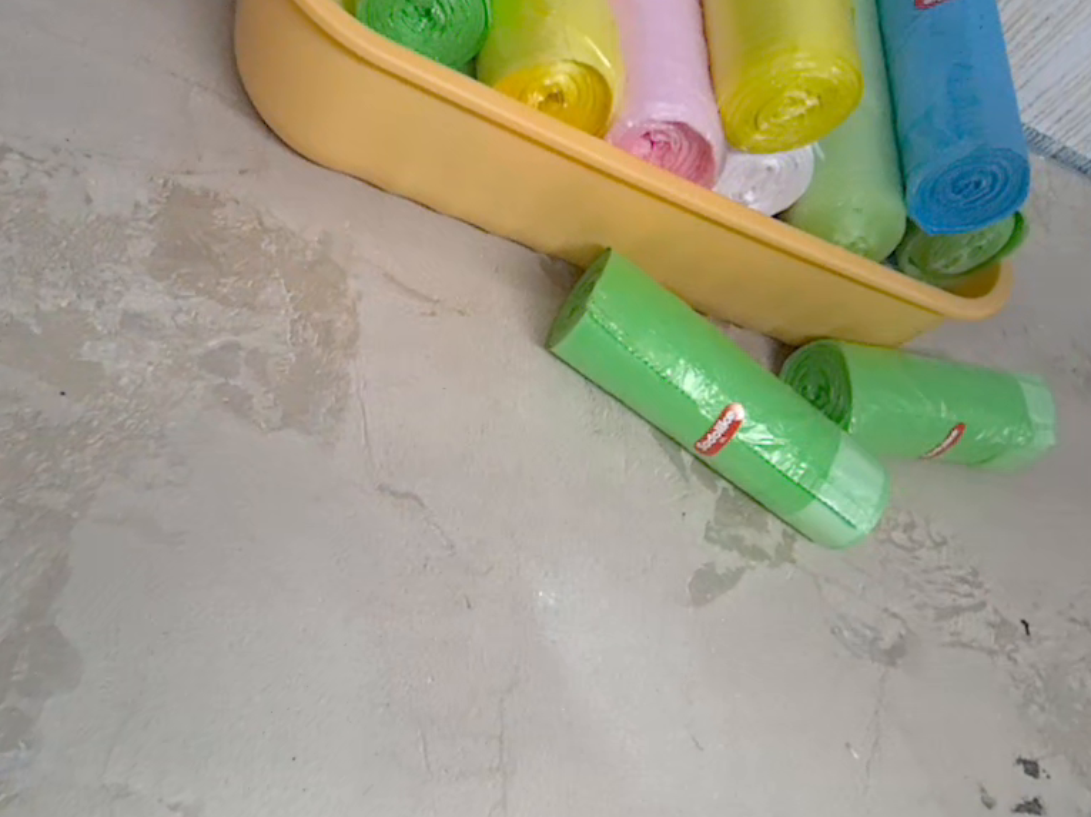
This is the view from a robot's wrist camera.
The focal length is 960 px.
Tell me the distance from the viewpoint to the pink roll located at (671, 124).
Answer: Estimated at 312 millimeters.
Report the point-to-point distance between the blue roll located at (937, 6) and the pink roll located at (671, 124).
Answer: 152 millimeters
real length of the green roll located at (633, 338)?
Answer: close to 146 millimeters
